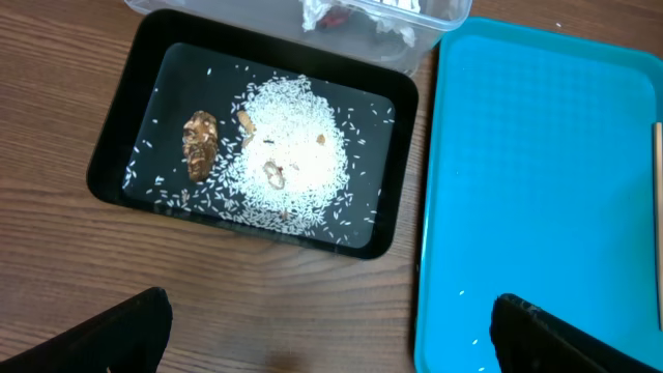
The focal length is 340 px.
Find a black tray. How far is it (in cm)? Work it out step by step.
Location: (197, 36)
Edge pixels: (114, 100), (404, 168)
Apparent size = √((404 - 114)² + (168 - 100)²) = 298 px
Real size ≈ 27.3 cm
Distance = focal length · real size / apparent size = 340 · 27.3 / 298 = 31.1 cm
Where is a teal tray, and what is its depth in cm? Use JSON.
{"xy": [540, 212], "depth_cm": 37.1}
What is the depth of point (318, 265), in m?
0.333
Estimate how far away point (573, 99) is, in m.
0.400
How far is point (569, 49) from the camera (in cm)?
40.5
